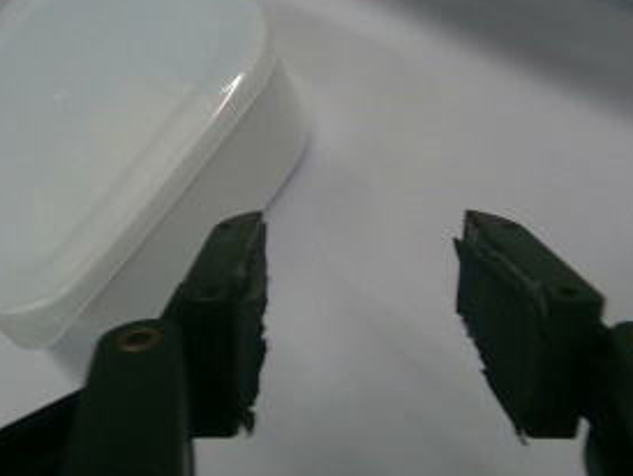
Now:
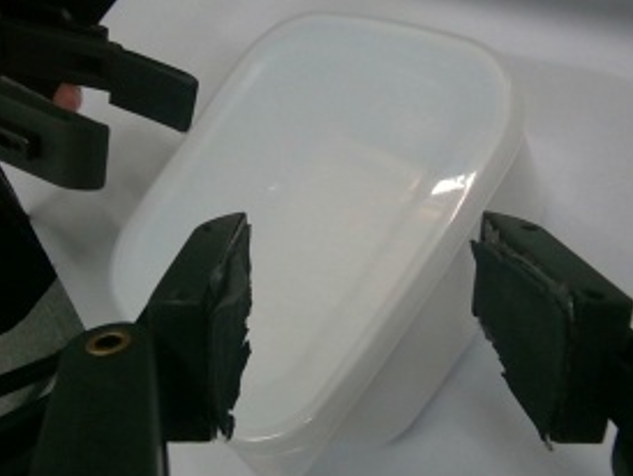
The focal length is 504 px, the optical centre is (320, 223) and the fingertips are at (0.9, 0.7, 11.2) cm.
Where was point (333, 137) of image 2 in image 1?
[119, 53]
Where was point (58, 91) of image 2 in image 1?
out of view
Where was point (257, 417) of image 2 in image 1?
[17, 288]
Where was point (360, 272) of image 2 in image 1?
[125, 168]
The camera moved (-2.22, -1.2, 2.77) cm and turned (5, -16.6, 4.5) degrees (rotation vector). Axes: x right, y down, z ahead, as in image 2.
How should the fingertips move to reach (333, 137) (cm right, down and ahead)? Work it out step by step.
Same point in image 1: (119, 53)
Lens distortion: small
With the camera's turn undone = (119, 53) rotated by (-5, 16.6, -4.5) degrees = (268, 120)
Shift in x = 268 - 333 = -65 px
Pixels from centre = 268 - 320 = -52 px
Depth = (focal length * move right - pixels from centre * move ahead) / shift = (504 * (-2.22) - (-52) * 2.77) / (-65) = (-1118.88 - (-144.04)) / (-65) = -974.84 / (-65) = 15.0 cm
Right of the camera = (x - centre x) * depth / focal length = (333 - 320) * 15.0 / 504 = 0.4 cm
Down from the camera = (y - centre y) * depth / focal length = (137 - 223) * 15.0 / 504 = -2.6 cm
Offset = (right, down, depth) - fingertips = (0.4, -2.6, 15.0) - (0.9, 0.7, 11.2) = (-0.5, -3.3, 3.8) cm
Between the fingers? no
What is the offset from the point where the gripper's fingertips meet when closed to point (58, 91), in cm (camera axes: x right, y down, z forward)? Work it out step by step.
Same point in image 1: out of view, so can't triangulate
Depth ~ 21.7 cm
Right of the camera = (x - centre x) * depth / focal length = (58 - 320) * 21.7 / 504 = -11.3 cm
Down from the camera = (y - centre y) * depth / focal length = (91 - 223) * 21.7 / 504 = -5.7 cm
Offset = (right, down, depth) - fingertips = (-11.3, -5.7, 21.7) - (0.9, 0.7, 11.2) = (-12.2, -6.4, 10.5) cm
Between the fingers? no
